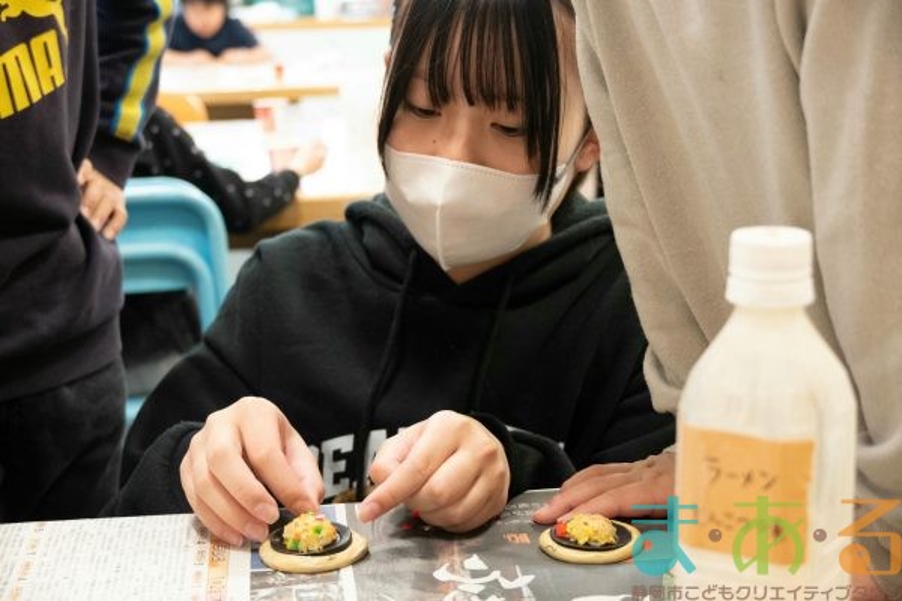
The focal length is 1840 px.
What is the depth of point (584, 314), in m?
1.46
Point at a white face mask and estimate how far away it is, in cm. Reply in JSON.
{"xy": [466, 206], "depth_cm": 137.5}
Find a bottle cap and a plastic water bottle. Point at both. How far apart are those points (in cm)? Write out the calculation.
Bottle cap: pixel (770, 268), depth: about 82.3 cm
Plastic water bottle: pixel (765, 431), depth: about 84.2 cm
Difference across the image: about 7.5 cm
Depth difference = 84.2 - 82.3 = 1.9 cm
Straight-line distance = sqrt(difference across the image^2 + depth difference^2) = sqrt(7.5^2 + 1.9^2) = 7.7 cm
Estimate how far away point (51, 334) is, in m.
1.51
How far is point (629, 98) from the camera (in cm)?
104.7
